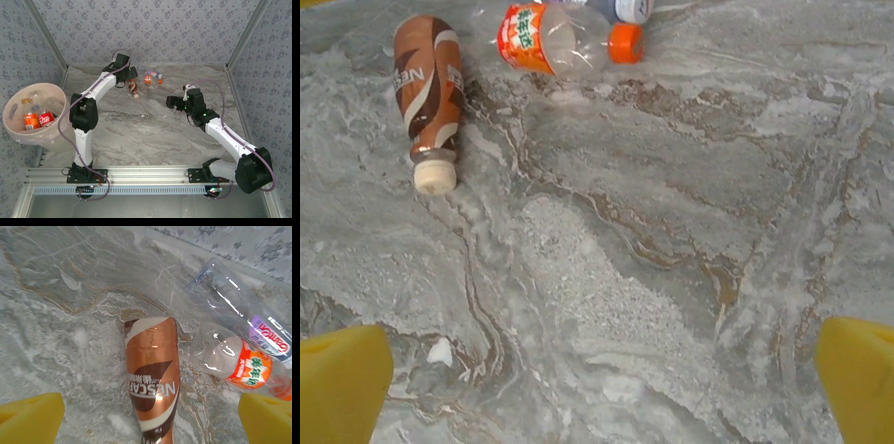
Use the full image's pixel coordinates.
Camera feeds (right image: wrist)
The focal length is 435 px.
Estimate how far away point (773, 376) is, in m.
0.228
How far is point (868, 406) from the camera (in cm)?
7.7
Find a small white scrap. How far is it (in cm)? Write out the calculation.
Pixel: (439, 353)
Edge pixels: (439, 362), (444, 337)
Apparent size = √((444 - 439)² + (362 - 337)²) = 25 px
Physical size ≈ 1.7 cm
Distance = focal length · physical size / apparent size = 435 · 1.7 / 25 = 29.6 cm
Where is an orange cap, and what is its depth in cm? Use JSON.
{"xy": [625, 43], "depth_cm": 32.2}
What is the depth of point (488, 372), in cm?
28.2
